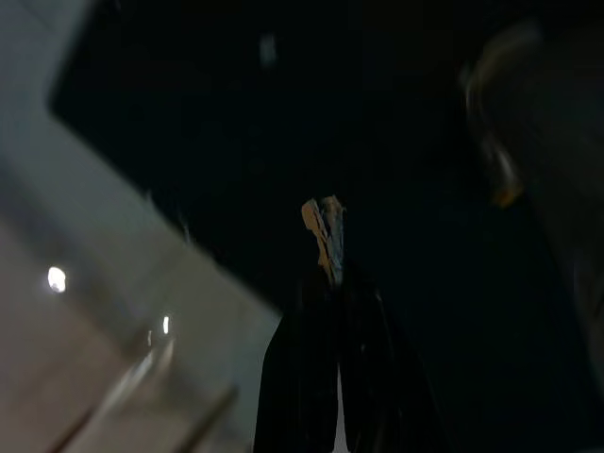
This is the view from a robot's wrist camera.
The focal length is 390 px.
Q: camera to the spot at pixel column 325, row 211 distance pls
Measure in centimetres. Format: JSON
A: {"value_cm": 12.2}
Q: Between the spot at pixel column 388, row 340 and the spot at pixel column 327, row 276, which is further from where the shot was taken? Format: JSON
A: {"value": "spot at pixel column 327, row 276"}
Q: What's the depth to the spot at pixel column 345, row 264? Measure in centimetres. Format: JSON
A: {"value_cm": 10.3}
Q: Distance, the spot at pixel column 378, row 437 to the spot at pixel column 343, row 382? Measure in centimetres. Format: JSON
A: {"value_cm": 1.5}
